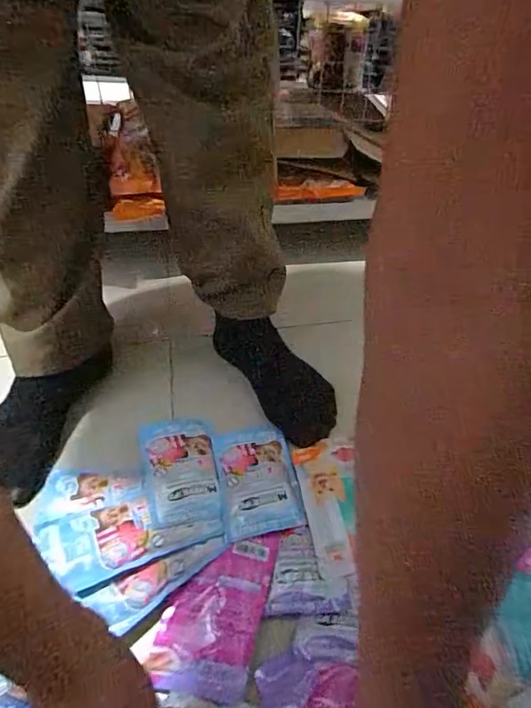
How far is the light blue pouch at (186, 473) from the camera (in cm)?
51.9
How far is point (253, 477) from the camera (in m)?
0.52
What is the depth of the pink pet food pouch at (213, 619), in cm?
43.5
